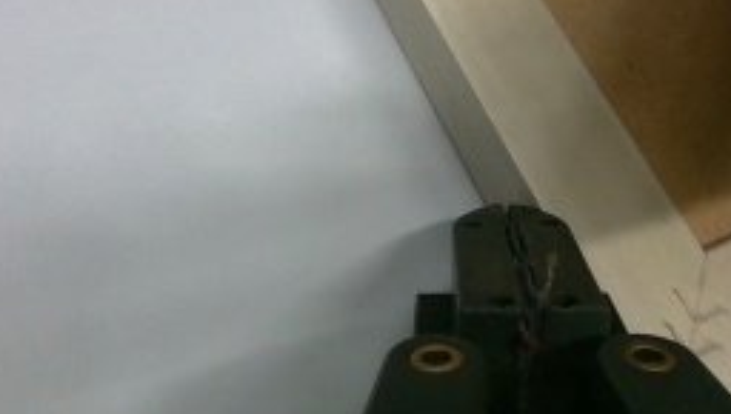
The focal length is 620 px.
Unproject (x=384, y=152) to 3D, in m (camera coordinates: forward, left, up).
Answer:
(0.130, -0.004, 0.011)

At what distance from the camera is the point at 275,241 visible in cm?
13.2

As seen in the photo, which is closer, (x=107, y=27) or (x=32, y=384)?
(x=32, y=384)

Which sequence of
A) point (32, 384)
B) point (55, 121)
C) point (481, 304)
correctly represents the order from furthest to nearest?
point (55, 121), point (32, 384), point (481, 304)

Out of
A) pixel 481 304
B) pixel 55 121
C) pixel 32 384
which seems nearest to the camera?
pixel 481 304

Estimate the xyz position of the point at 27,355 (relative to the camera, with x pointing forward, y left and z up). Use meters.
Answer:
(0.120, 0.061, -0.027)

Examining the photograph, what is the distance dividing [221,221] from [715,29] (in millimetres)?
129

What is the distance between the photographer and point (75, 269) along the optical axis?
127 mm

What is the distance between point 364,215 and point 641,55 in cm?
7.8

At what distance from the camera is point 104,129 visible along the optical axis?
0.456ft

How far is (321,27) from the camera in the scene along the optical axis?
0.153m

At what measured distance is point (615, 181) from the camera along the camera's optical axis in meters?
0.112

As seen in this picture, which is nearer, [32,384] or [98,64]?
[32,384]

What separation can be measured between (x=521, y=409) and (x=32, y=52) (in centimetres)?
12.7

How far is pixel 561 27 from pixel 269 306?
0.091 meters

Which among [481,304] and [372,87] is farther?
[372,87]

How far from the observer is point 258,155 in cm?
14.0

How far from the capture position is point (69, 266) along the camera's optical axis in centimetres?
12.7

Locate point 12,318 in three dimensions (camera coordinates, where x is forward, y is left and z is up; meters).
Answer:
(0.122, 0.064, -0.021)

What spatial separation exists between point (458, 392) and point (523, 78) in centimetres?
7.4

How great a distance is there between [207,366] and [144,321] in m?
0.015

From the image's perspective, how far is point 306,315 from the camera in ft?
0.415

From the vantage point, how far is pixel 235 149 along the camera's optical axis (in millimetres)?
140
